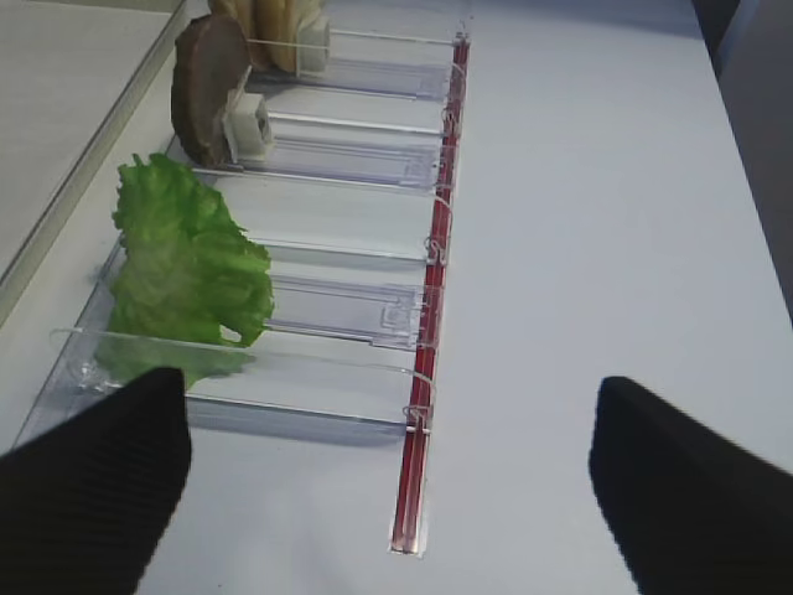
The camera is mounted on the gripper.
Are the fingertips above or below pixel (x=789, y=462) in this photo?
Above

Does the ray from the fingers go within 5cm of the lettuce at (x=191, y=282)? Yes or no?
No

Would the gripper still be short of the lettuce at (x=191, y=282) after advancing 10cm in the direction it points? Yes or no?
Yes

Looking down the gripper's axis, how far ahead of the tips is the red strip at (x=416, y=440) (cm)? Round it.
14cm

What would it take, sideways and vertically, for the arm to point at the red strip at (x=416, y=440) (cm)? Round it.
Right: 1cm / down: 11cm

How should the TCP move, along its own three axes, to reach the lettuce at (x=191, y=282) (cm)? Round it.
Left: 10cm / down: 4cm / forward: 16cm

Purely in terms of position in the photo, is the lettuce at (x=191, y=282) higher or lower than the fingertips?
Higher

